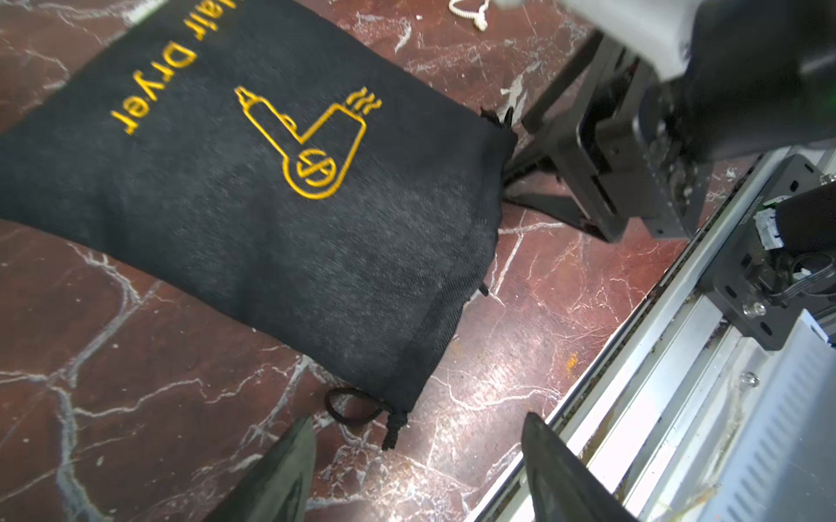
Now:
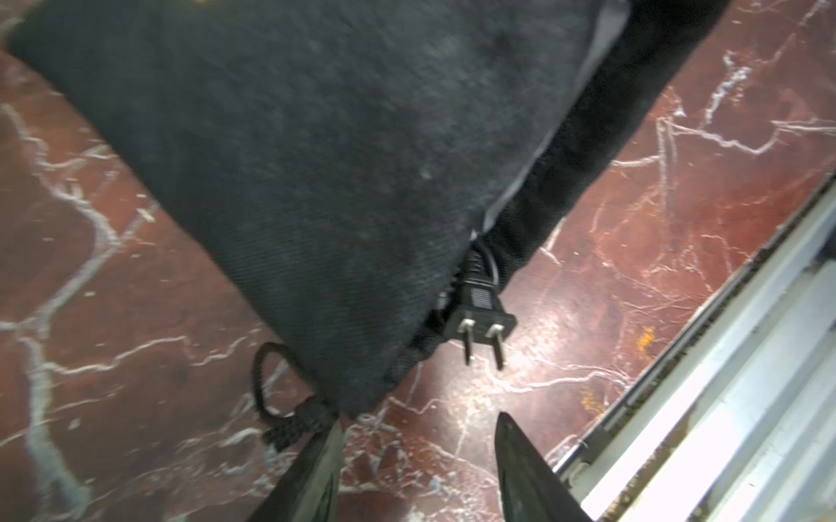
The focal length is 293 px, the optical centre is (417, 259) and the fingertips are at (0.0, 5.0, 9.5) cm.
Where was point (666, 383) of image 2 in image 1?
[589, 396]
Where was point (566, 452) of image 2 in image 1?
[514, 457]
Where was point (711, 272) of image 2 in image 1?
[618, 307]
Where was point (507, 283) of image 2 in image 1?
[466, 322]
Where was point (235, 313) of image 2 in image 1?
[243, 357]
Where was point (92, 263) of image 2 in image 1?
[119, 319]
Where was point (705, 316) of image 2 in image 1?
[618, 341]
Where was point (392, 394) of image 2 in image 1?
[376, 418]
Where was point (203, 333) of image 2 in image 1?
[215, 375]
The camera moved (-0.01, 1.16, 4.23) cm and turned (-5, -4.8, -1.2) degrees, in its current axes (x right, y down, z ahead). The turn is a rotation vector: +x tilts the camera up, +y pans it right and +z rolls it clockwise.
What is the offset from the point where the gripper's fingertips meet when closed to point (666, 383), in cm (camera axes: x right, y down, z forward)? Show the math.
In image 1: (589, 396)
Lens distortion: small
With the camera's turn undone = (589, 396) rotated by (5, 4.8, 1.2) degrees = (614, 376)
Shift in x = 614 - 666 = -52 px
Pixels from centre = 614 - 417 = 197 px
Depth = (focal length * move right - pixels from centre * move ahead) / shift = (293 * (-0.01) - 197 * 4.23) / (-52) = (-2.93 - 833.31) / (-52) = -836.24 / (-52) = 16.1 cm
Right of the camera ~ 13.7 cm
Down from the camera ~ 6.4 cm
From the fingertips = (right, down, depth) - fingertips = (13.7, 6.4, 16.1) - (0.0, 5.0, 9.5) = (13.7, 1.4, 6.6) cm
Between the fingers? no
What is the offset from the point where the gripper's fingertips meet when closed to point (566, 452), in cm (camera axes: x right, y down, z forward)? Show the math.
In image 1: (514, 457)
Lens distortion: small
With the camera's turn undone = (514, 457) rotated by (5, 4.8, 1.2) degrees = (532, 429)
Shift in x = 532 - 566 = -34 px
Pixels from centre = 532 - 417 = 115 px
Depth = (focal length * move right - pixels from centre * move ahead) / shift = (293 * (-0.01) - 115 * 4.23) / (-34) = (-2.93 - 486.45) / (-34) = -489.38 / (-34) = 14.4 cm
Right of the camera ~ 7.3 cm
Down from the camera ~ 8.9 cm
From the fingertips = (right, down, depth) - fingertips = (7.3, 8.9, 14.4) - (0.0, 5.0, 9.5) = (7.3, 3.9, 4.9) cm
Between the fingers? no
